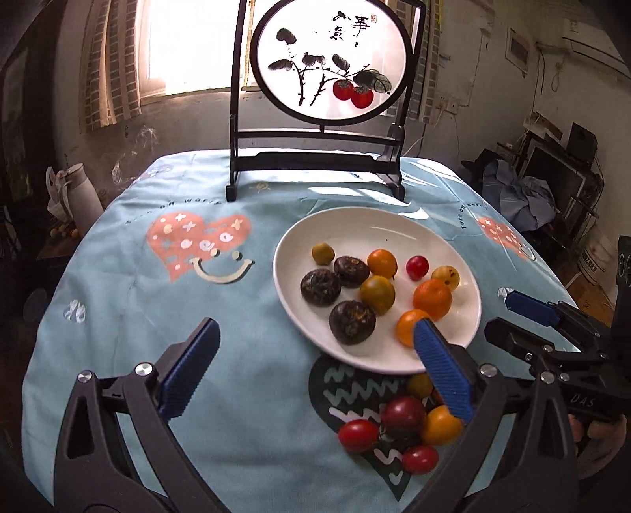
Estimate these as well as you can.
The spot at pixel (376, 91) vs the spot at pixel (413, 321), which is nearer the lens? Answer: The spot at pixel (413, 321)
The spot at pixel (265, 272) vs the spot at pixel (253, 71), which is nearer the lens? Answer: The spot at pixel (265, 272)
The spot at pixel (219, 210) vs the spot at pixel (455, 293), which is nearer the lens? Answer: The spot at pixel (455, 293)
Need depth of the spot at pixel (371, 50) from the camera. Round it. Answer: 13 inches
